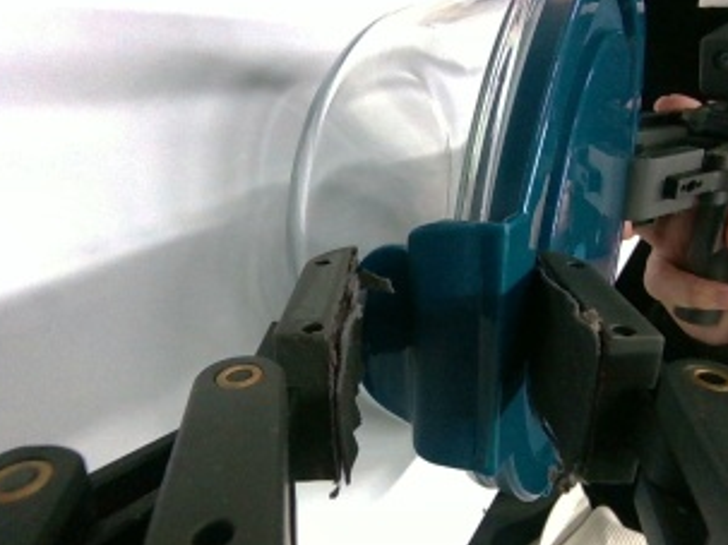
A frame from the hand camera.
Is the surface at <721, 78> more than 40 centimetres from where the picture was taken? no
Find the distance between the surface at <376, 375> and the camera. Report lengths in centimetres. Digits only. 10.9
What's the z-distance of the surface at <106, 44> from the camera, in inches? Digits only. 6.0
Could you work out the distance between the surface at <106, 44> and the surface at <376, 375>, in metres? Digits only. 0.122
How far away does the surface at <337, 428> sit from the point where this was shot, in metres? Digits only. 0.077
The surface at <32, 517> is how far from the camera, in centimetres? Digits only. 5.1
